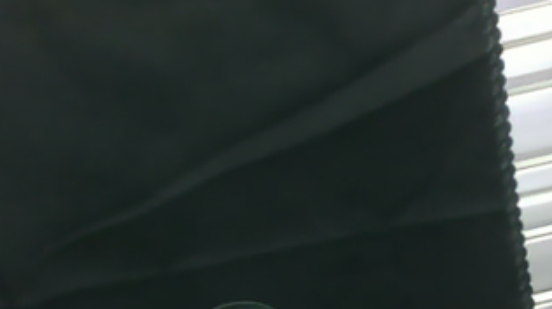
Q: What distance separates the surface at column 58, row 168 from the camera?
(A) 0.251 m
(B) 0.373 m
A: B
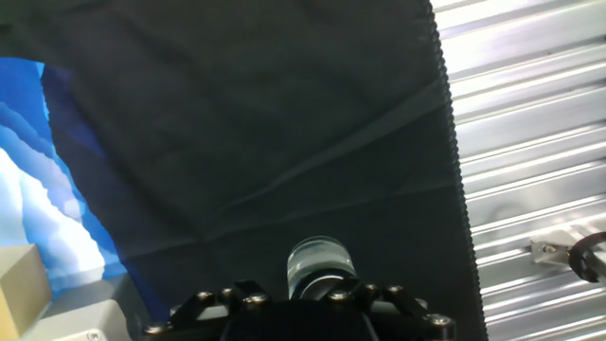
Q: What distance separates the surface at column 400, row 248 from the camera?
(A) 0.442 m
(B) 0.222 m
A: A
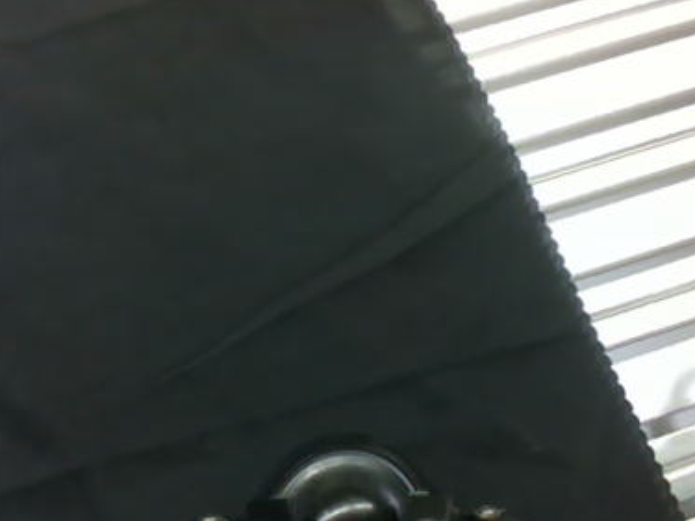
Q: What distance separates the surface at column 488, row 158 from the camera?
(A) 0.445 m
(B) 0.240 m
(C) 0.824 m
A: A
